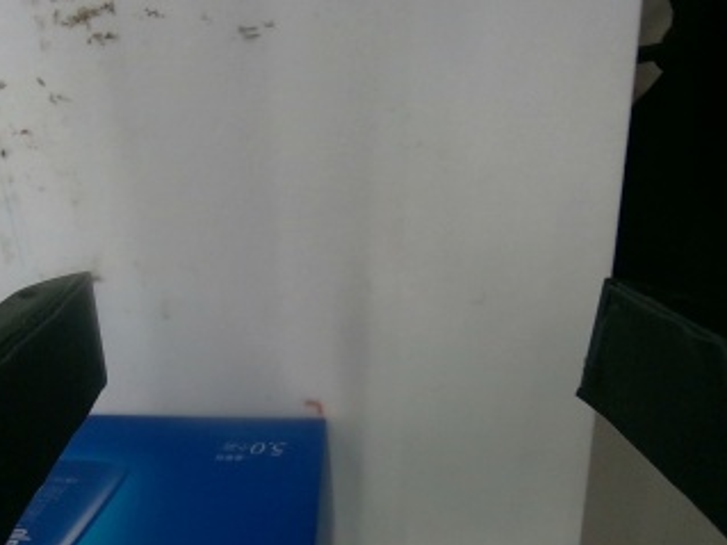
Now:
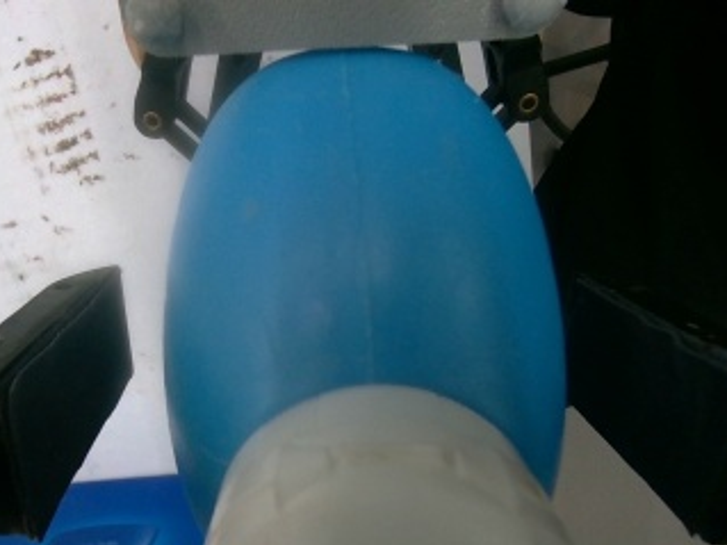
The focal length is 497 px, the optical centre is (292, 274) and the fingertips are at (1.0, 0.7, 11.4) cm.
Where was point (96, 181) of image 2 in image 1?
[108, 40]
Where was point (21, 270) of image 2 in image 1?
[5, 144]
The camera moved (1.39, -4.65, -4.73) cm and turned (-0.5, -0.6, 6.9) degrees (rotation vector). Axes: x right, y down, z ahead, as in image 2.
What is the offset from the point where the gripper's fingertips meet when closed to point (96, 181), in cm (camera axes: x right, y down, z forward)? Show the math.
Same point in image 1: (108, 40)
Lens distortion: small
Corrected for the turn = (108, 40) rotated by (0.5, 0.6, -6.9) degrees = (86, 59)
Parallax in y = 59 − 181 = -122 px
Pixels from centre = 59 − 274 = -215 px
Depth = (focal length × move down − pixels from centre × move ahead) ÷ parallax = (497 × (-4.65) − (-215) × (-4.73)) ÷ (-122) = (-2311.05 − 1016.95) ÷ (-122) = -3328 ÷ (-122) = 27.3 cm
Right of the camera = (x − centre x) × depth ÷ focal length = (96 − 292) × 27.3 ÷ 497 = -10.8 cm
Down from the camera = (y − centre y) × depth ÷ focal length = (181 − 274) × 27.3 ÷ 497 = -5.1 cm
Offset = (right, down, depth) − fingertips = (-10.8, -5.1, 27.3) − (1.0, 0.7, 11.4) = (-11.8, -5.8, 15.9) cm
Between the fingers? no
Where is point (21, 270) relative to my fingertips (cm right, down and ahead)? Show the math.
Same point in image 1: (5, 144)
Lens distortion: small
Corrected for the turn = (5, 144) rotated by (0.5, 0.6, -6.9) degrees = (-2, 175)
Parallax in y = 175 − 270 = -95 px
Pixels from centre = 175 − 274 = -99 px
Depth = (focal length × move down − pixels from centre × move ahead) ÷ parallax = (497 × (-4.65) − (-99) × (-4.73)) ÷ (-95) = (-2311.05 − 468.27) ÷ (-95) = -2779.32 ÷ (-95) = 29.3 cm
Right of the camera = (x − centre x) × depth ÷ focal length = (21 − 292) × 29.3 ÷ 497 = -16.0 cm
Down from the camera = (y − centre y) × depth ÷ focal length = (270 − 274) × 29.3 ÷ 497 = -0.2 cm
Offset = (right, down, depth) − fingertips = (-16.0, -0.2, 29.3) − (1.0, 0.7, 11.4) = (-17.0, -0.9, 17.9) cm
Between the fingers? no
